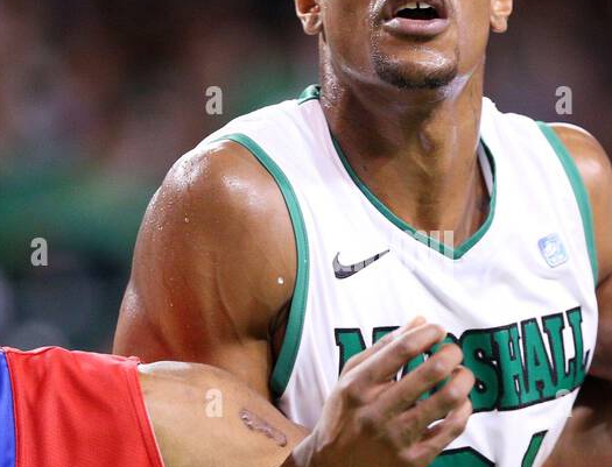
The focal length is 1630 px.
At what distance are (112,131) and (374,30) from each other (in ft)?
7.64

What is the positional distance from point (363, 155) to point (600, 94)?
2.46 metres

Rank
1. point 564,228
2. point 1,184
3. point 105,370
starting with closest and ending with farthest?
point 105,370 < point 564,228 < point 1,184

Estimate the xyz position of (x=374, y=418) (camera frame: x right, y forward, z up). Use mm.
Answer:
(82, 1939, -221)

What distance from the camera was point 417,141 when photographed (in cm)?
266

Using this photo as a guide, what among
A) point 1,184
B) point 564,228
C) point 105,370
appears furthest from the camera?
point 1,184

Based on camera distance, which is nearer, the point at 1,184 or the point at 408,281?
the point at 408,281

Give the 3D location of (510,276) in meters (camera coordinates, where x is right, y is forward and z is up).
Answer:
(0.34, 2.68, -0.07)

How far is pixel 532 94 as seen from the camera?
4855mm

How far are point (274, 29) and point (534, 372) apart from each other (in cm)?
255

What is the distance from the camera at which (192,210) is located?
2520 mm

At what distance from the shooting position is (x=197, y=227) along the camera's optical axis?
2.51 metres

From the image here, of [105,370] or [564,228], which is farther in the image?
[564,228]

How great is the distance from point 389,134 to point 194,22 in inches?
98.8

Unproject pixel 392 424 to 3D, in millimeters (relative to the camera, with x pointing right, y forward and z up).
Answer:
(102, 1933, -227)

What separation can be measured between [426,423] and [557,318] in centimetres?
82

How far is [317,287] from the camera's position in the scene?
2.53 m

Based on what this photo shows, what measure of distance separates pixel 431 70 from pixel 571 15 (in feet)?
8.65

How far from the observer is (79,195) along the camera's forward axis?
4674 mm

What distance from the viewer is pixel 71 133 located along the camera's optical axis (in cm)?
482

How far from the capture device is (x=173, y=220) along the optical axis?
2.54 meters

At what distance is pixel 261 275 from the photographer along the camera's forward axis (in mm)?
2493

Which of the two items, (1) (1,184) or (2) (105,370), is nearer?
(2) (105,370)
